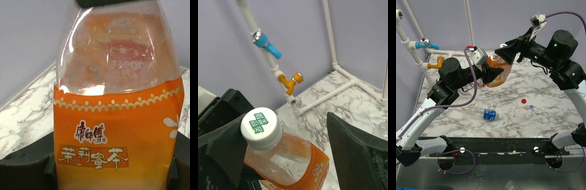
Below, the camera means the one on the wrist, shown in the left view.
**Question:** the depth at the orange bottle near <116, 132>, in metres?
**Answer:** Its depth is about 0.071 m.

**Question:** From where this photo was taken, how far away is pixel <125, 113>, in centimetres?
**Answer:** 6.9 cm or so.

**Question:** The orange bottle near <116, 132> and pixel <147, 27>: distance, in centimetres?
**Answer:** Looks like 3.6 cm.

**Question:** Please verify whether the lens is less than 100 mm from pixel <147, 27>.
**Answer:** Yes

